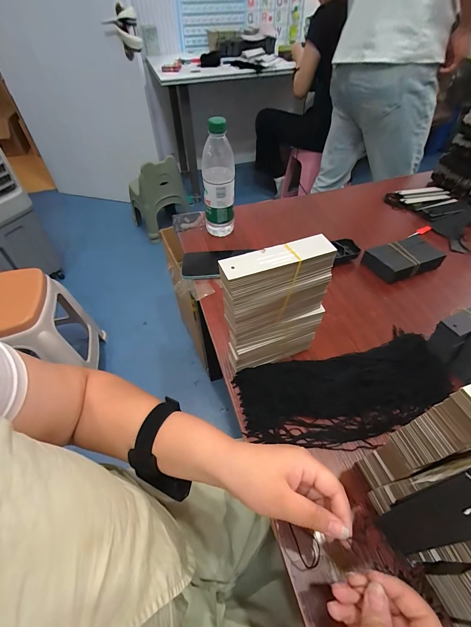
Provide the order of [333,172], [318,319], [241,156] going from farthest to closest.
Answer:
[241,156] > [333,172] > [318,319]

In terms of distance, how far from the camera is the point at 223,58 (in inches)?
58.87

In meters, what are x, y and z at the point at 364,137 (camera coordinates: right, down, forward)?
(0.514, -0.701, 1.166)

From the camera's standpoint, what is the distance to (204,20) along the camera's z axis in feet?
5.596

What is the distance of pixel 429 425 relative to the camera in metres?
0.239

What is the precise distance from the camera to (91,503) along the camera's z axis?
0.686 ft

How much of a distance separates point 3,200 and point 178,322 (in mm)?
936

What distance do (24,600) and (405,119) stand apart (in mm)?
1379

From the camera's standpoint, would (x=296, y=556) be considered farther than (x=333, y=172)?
No

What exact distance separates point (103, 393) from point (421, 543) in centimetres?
33.0

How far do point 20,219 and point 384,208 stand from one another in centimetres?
153.0

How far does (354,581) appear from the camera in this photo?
229mm

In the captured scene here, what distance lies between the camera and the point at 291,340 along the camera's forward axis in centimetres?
42.9

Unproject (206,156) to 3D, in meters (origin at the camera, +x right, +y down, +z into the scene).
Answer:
(-0.056, -0.304, 0.568)

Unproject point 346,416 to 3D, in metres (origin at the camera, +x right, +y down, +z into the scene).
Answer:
(0.153, 0.142, 0.404)

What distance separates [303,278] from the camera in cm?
33.3

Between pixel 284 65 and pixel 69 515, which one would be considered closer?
pixel 69 515

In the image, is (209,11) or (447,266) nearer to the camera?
(447,266)

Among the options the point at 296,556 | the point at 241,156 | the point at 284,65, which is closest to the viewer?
the point at 296,556

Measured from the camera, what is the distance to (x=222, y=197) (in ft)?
1.934

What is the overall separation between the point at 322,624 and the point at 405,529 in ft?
0.486

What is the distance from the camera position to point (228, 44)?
1.586 m

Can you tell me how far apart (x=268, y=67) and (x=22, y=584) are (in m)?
1.966
